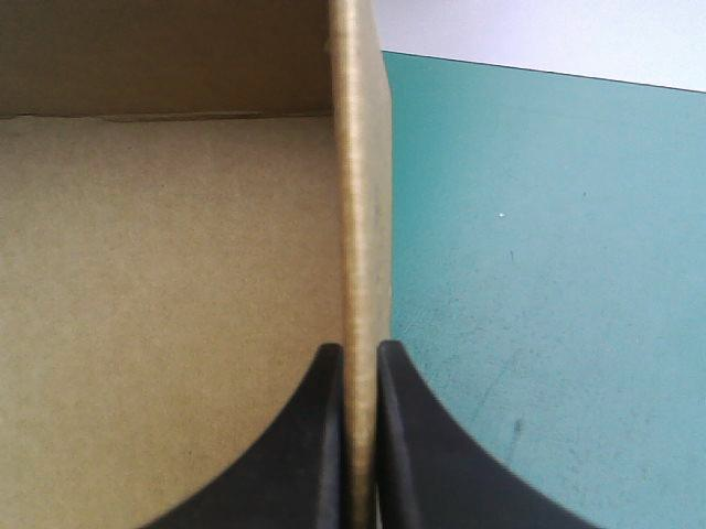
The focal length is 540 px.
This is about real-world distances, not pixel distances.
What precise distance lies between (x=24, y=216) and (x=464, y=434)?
0.188 metres

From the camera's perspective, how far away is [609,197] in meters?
0.489

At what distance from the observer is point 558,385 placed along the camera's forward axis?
16.60 inches

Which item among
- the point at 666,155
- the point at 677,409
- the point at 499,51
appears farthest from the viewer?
the point at 499,51

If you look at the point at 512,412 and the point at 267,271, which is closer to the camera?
the point at 267,271

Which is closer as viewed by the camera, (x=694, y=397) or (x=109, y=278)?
(x=109, y=278)

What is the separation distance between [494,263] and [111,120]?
0.358 metres

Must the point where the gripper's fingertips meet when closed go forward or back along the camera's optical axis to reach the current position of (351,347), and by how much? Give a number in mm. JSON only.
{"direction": "back", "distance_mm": 36}

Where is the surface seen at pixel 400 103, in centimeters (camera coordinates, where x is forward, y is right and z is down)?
(58.9, 5.3, -14.7)

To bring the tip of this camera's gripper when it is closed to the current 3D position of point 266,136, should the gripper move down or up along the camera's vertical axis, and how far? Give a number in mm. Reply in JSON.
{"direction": "up", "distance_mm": 68}

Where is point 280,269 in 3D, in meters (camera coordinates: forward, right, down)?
(0.187, -0.024, 0.011)

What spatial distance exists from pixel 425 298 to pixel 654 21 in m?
0.391

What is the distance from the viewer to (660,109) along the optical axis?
524mm

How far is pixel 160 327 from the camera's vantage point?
0.194 metres

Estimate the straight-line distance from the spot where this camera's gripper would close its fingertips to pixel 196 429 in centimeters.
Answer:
9.2

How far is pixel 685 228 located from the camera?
0.463 m

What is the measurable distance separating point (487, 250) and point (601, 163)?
13.8 centimetres

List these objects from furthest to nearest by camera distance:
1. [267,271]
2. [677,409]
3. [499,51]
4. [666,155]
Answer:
[499,51], [666,155], [677,409], [267,271]

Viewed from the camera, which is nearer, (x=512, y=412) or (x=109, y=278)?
(x=109, y=278)

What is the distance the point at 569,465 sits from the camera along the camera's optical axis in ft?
1.293

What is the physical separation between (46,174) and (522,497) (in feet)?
0.648

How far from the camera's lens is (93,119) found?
0.652 feet

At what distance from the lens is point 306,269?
18.5cm

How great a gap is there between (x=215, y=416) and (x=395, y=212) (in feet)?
1.175

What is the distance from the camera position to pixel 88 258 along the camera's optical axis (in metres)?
0.198

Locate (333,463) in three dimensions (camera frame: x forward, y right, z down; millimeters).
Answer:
(76, -3, 31)

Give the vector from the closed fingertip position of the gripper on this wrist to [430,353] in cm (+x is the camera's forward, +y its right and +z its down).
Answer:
(32.9, 6.4, 6.3)
